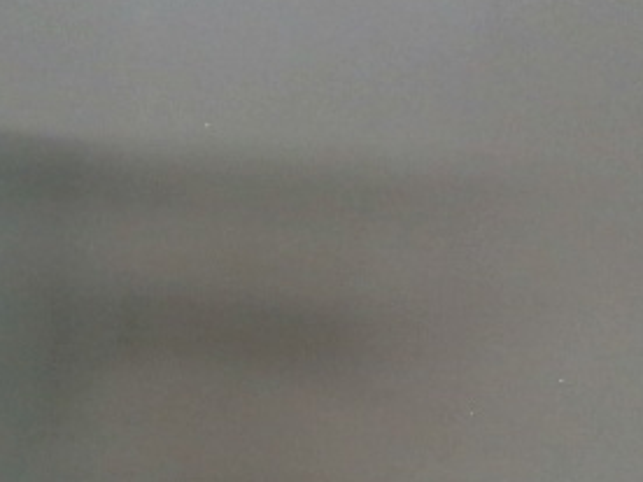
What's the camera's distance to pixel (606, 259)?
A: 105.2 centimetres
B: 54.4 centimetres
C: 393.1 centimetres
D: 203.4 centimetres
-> B
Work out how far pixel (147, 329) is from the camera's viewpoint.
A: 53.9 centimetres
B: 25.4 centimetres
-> A
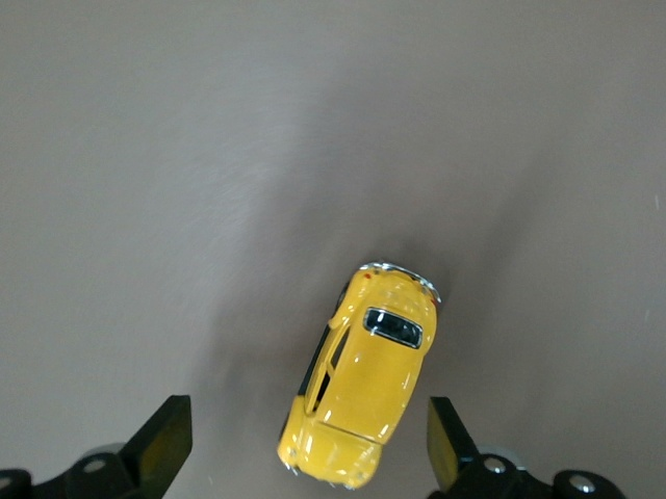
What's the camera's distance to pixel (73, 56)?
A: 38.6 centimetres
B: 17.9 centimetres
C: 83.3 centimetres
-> B
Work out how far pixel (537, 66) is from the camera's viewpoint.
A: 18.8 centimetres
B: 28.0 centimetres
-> A
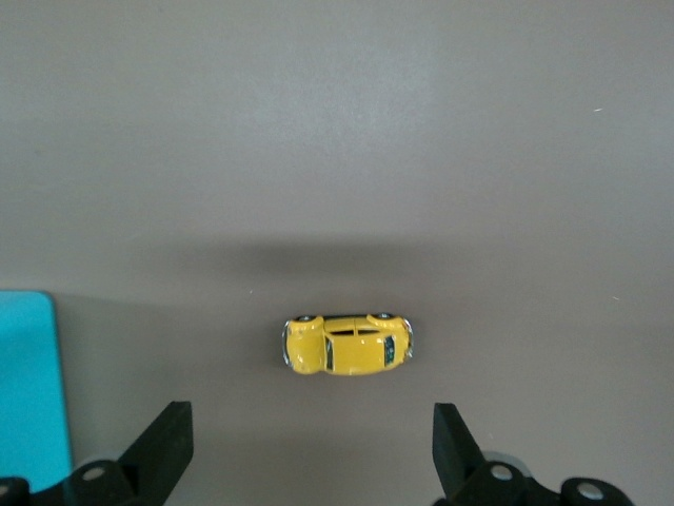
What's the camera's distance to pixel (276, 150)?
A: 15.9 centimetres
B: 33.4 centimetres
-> B
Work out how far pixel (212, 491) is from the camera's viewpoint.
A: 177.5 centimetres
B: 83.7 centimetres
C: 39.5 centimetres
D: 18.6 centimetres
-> C
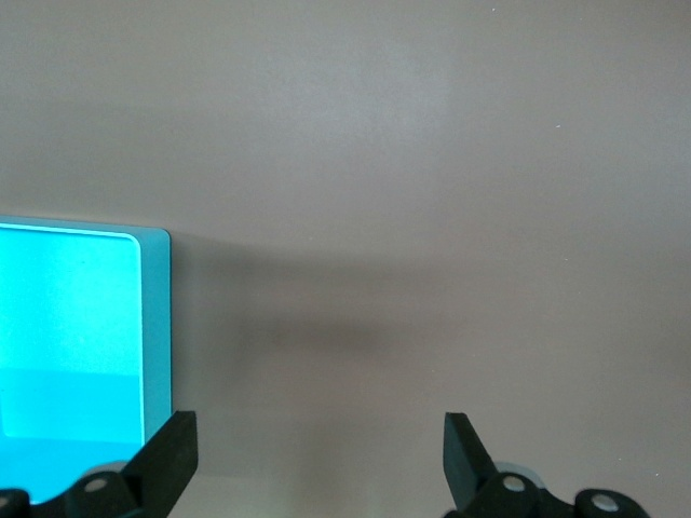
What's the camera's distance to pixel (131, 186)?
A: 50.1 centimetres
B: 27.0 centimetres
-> A
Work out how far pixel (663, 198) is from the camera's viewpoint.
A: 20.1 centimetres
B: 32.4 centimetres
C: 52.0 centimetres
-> C
